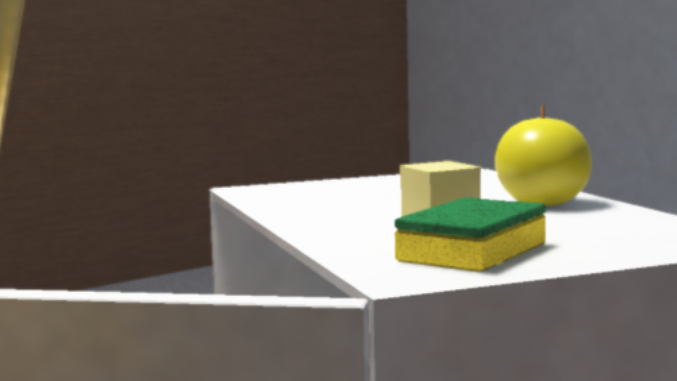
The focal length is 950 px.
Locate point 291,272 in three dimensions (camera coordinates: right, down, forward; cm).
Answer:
(-4.3, 7.5, 87.5)

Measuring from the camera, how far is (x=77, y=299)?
1.607 ft

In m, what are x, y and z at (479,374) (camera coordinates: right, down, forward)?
(0.073, 0.095, 0.497)

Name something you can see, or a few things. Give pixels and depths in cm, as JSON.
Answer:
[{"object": "sponge", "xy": [469, 233], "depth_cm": 51.9}]

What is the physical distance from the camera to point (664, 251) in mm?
559

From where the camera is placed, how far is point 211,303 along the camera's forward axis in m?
0.476

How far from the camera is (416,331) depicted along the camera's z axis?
0.482 meters

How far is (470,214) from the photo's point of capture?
1.824ft

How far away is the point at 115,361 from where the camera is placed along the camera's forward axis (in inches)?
19.31

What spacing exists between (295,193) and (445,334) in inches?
13.49

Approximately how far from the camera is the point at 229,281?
2.810 ft

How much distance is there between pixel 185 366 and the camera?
19.04 inches
